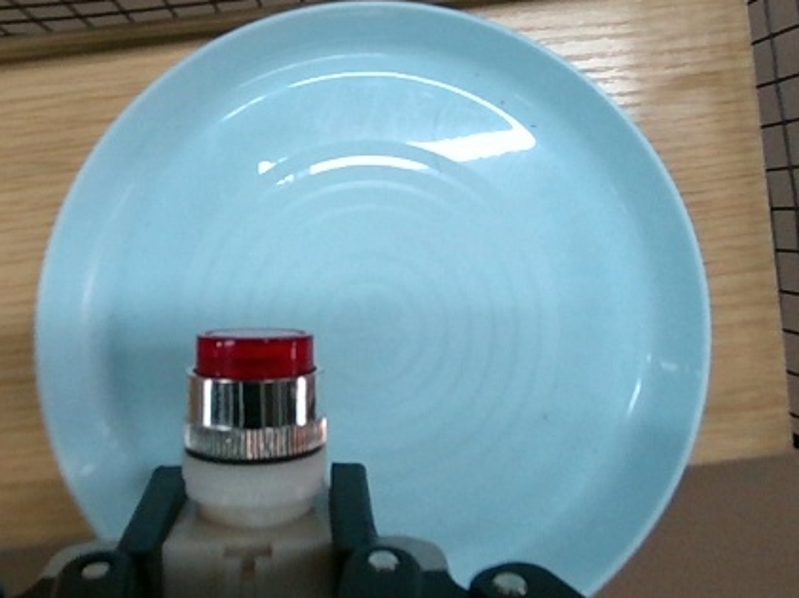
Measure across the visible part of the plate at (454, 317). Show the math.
Real size ~ 19.5 cm
Edge pixels: (50, 243), (708, 329)
Apparent size = sqrt((708 - 50)**2 + (329 - 243)**2) = 664 px
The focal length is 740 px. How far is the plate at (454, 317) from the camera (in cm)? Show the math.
Depth = focal length * real size / apparent size = 740 * 19.5 / 664 = 21.7 cm
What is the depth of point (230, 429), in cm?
13.6
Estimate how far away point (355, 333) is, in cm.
23.1
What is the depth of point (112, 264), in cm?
22.5
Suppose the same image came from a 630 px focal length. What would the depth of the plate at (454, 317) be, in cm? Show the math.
Depth = focal length * real size / apparent size = 630 * 19.5 / 664 = 18.5 cm
